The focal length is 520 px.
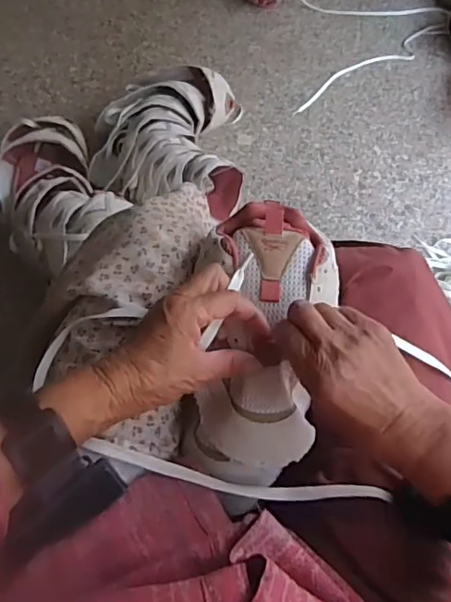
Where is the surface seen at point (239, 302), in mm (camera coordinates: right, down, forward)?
(12, -1, 413)

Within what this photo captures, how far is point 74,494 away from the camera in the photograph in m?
0.370

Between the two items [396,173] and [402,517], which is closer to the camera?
[402,517]

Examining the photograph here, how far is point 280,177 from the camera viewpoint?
3.390 feet

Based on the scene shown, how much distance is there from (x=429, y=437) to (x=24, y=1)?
135.9 cm

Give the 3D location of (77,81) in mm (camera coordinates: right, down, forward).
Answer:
(-335, -494, 1108)

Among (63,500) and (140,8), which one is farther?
(140,8)

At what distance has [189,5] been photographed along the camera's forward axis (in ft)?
4.016

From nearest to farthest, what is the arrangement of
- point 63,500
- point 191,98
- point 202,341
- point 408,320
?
point 63,500
point 202,341
point 408,320
point 191,98

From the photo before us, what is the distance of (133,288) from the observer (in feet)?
1.507

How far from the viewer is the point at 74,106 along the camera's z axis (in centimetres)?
107.8

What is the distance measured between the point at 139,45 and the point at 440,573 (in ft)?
3.844

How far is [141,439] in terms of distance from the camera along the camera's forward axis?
442 millimetres

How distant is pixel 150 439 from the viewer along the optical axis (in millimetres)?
446

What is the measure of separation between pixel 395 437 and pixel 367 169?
2.606 feet

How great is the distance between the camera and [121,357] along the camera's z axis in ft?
1.255

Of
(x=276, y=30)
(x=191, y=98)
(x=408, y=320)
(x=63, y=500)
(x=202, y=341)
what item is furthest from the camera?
(x=276, y=30)

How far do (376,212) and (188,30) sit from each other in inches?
25.92

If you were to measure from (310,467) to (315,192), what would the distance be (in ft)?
2.247

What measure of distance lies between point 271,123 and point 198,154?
264mm

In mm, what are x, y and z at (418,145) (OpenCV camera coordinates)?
(418, -337, 1073)

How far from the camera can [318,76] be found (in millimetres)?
1142

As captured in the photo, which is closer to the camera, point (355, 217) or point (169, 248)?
point (169, 248)
